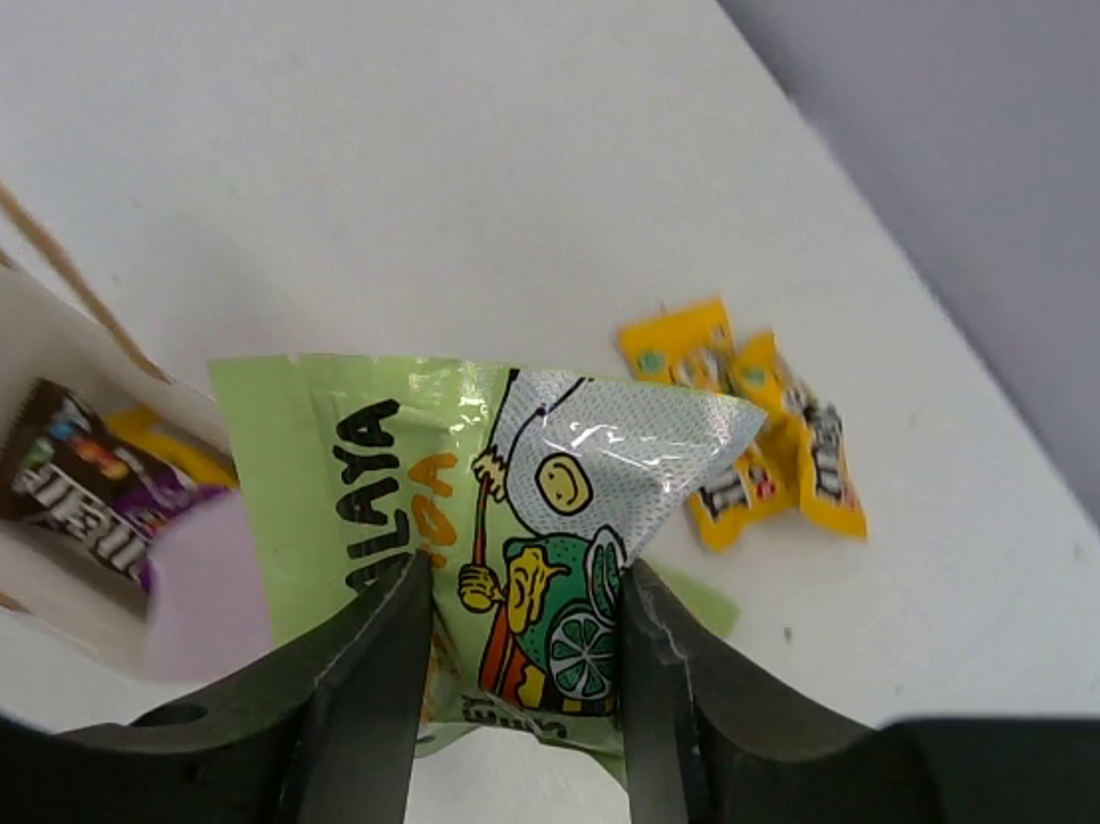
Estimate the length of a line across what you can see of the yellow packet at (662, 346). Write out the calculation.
Actual span ~ 6.5 cm
Endpoints: (620, 346), (731, 346)
Span in pixels = 731 - 620 = 111 px
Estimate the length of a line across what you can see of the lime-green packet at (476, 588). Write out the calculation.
Actual span ~ 6.7 cm
Endpoints: (470, 726), (488, 367)
Span in pixels = sqrt((488 - 470)**2 + (726 - 367)**2) = 359 px
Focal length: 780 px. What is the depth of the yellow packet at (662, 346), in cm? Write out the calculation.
Distance = focal length * actual span / span in pixels = 780 * 6.5 / 111 = 45.7 cm
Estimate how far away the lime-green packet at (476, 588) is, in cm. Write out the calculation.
Distance = focal length * actual span / span in pixels = 780 * 6.7 / 359 = 14.6 cm
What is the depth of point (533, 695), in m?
0.14
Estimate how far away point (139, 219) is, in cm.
43.6
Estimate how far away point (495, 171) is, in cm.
48.0
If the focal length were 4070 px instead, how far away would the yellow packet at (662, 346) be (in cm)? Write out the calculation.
Distance = focal length * actual span / span in pixels = 4070 * 6.5 / 111 = 238.3 cm
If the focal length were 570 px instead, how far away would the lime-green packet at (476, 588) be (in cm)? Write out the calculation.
Distance = focal length * actual span / span in pixels = 570 * 6.7 / 359 = 10.6 cm
